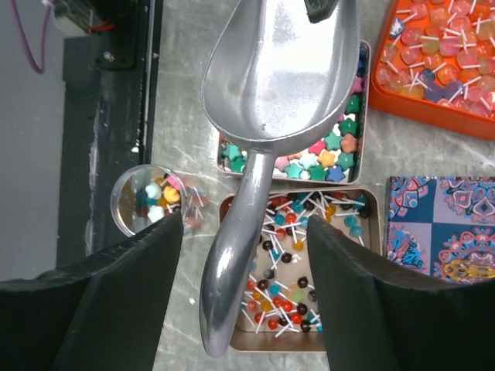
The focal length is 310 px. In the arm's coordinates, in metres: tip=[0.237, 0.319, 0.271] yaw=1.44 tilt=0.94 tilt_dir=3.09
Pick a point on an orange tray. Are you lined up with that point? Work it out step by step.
Orange tray: pixel (428, 112)
Spot straight below the gripper: (242, 221)
Error right in the picture ≈ 0.186 m
Error up in the picture ≈ 0.113 m
Picture right, in the arm's axes = (cos(yaw), sin(yaw)) = (cos(1.44), sin(1.44)) = (0.130, 0.991)
Picture up, in the arm's axes = (-sin(yaw), cos(yaw)) = (-0.991, 0.130)
Move = error right × picture right + error up × picture up = 0.186 × (0.130, 0.991) + 0.113 × (-0.991, 0.130) = (-0.088, 0.199) m
New position = tip + move = (0.237, 0.319) + (-0.088, 0.199) = (0.149, 0.518) m
Distance to move = √((-0.088)² + 0.199²) = 0.218 m
Lined up (within 0.02 m)? 0.218 ≥ 0.02, so no
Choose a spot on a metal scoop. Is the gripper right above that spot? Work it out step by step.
Metal scoop: pixel (281, 71)
Spot straight below the gripper: (242, 221)
Error right in the picture ≈ 0.019 m
Error up in the picture ≈ 0.088 m
Picture right, in the arm's axes = (cos(yaw), sin(yaw)) = (cos(1.44), sin(1.44)) = (0.130, 0.991)
Picture up, in the arm's axes = (-sin(yaw), cos(yaw)) = (-0.991, 0.130)
Move = error right × picture right + error up × picture up = 0.019 × (0.130, 0.991) + 0.088 × (-0.991, 0.130) = (-0.085, 0.030) m
New position = tip + move = (0.237, 0.319) + (-0.085, 0.030) = (0.152, 0.349) m
Distance to move = √((-0.085)² + 0.030²) = 0.090 m
Lined up (within 0.02 m)? 0.090 ≥ 0.02, so no
